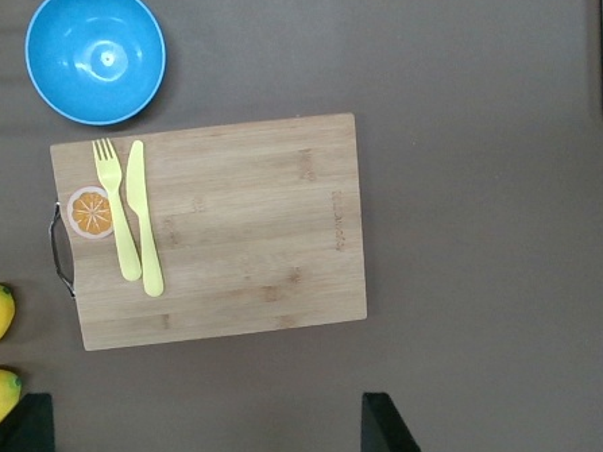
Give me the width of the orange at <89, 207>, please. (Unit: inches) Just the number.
1.8
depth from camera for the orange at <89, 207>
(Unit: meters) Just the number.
0.562
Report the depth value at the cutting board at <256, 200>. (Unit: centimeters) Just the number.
57.3
